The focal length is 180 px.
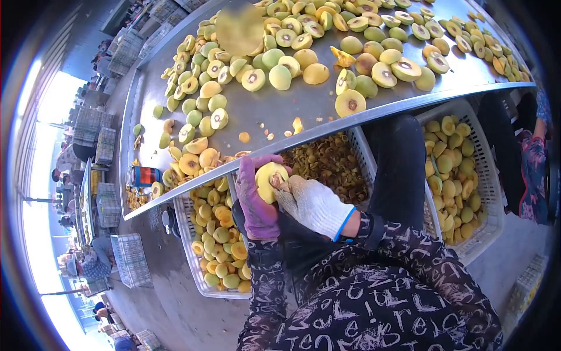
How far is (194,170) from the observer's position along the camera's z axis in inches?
18.42

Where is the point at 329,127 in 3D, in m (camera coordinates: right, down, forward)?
(0.081, -0.100, 0.319)

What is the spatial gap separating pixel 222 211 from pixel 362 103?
23.21 inches

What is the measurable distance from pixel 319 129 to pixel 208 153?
0.290 meters

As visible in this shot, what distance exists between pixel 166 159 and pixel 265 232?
1.709 feet

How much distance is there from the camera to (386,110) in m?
0.286

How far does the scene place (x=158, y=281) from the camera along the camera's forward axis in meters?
1.041

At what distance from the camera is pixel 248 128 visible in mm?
436

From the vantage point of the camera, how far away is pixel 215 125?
440 mm

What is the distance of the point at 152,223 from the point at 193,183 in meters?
1.085

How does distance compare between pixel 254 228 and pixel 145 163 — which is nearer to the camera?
pixel 254 228

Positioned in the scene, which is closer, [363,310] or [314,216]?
[363,310]

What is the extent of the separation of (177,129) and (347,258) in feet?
2.134

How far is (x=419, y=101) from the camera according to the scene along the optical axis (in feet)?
0.851

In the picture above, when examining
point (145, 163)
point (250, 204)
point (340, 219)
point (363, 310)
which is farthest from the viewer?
point (145, 163)

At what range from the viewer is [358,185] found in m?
0.658

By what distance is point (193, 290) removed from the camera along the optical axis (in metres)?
0.944

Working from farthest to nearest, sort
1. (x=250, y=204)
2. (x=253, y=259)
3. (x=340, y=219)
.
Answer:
(x=253, y=259)
(x=250, y=204)
(x=340, y=219)

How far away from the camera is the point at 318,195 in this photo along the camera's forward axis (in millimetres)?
263

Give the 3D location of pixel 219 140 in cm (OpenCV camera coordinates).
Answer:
(-18.9, -11.4, 47.1)

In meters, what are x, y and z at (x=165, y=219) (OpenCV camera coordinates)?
(-0.563, 0.177, 0.687)

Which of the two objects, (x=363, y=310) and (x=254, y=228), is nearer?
(x=363, y=310)

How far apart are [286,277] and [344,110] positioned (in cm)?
36.0
